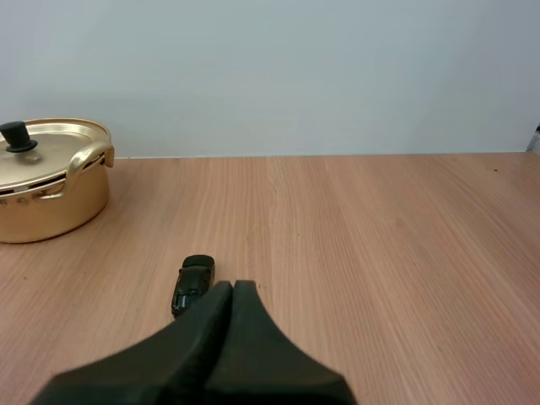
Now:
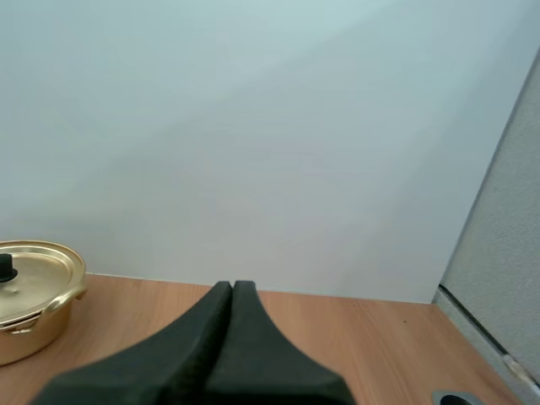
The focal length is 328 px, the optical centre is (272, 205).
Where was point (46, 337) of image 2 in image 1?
[85, 210]
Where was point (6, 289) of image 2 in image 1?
[27, 158]
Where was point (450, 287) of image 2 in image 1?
out of view
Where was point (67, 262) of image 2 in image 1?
[89, 134]
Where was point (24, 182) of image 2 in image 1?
[25, 54]
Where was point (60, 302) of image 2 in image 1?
[81, 159]
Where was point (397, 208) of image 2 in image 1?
[488, 16]
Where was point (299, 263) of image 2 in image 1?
[358, 115]
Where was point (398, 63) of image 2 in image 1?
out of view
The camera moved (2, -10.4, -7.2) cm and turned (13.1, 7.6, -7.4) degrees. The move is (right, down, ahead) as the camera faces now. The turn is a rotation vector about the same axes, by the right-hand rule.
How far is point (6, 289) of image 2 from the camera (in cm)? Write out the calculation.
In image 1: (27, 158)
Lens distortion: small
Without the rotation = (27, 158) rotated by (-13.1, -7.6, 7.4) degrees = (-39, 195)
Shift in y = 195 - 289 = -94 px
Pixels from centre = 195 - 205 = -10 px
Depth = (focal length × move down - pixels from centre × move ahead) / shift = (328 × (-10.4) - (-10) × (-7.2)) / (-94) = (-3411.2 - 72) / (-94) = -3483.2 / (-94) = 37.1 cm
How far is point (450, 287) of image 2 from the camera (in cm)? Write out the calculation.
In image 1: out of view, so can't triangulate
Depth ≈ 58.6 cm
